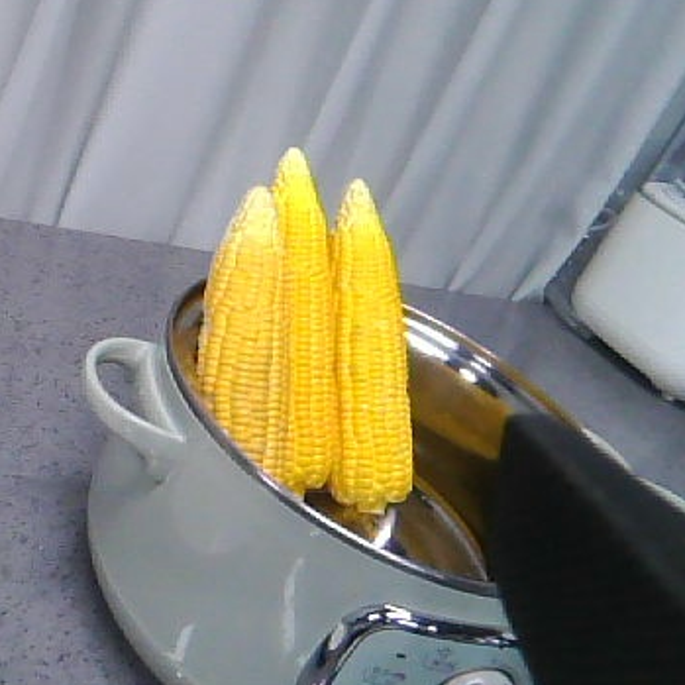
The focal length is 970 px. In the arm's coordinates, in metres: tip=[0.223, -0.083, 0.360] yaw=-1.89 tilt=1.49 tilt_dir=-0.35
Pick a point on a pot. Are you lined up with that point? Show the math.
Pot: at (318, 629)
Going straight down, the gripper lands: below the image
Gap right in the image ≈ 0.114 m
Gap up in the image ≈ 0.176 m
Image right, in the arm's axes = (cos(yaw), sin(yaw)) = (cos(-1.89), sin(-1.89)) = (-0.314, -0.949)
Image up, in the arm's axes = (-sin(yaw), cos(yaw)) = (0.949, -0.314)
Move = gap right * image right + gap up * image up = 0.114 * (-0.314, -0.949) + 0.176 * (0.949, -0.314) = (0.131, -0.163) m
Goal = tip + move = (0.223, -0.083) + (0.131, -0.163) = (0.354, -0.246) m
Length of the move = sqrt(0.131^2 + (-0.163)^2) = 0.209 m
Lined up (within 0.02 m)? 0.209 >= 0.02, so no
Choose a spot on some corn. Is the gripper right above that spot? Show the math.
Corn: at (371, 477)
Going straight down, the gripper lands: below the image
Gap right in the image ≈ 0.161 m
Gap up in the image ≈ 0.293 m
Image right, in the arm's axes = (cos(yaw), sin(yaw)) = (cos(-1.89), sin(-1.89)) = (-0.314, -0.949)
Image up, in the arm's axes = (-sin(yaw), cos(yaw)) = (0.949, -0.314)
Move = gap right * image right + gap up * image up = 0.161 * (-0.314, -0.949) + 0.293 * (0.949, -0.314) = (0.228, -0.245) m
Goal = tip + move = (0.223, -0.083) + (0.228, -0.245) = (0.451, -0.328) m
Length of the move = sqrt(0.228^2 + (-0.245)^2) = 0.335 m
Lined up (within 0.02 m)? 0.335 >= 0.02, so no
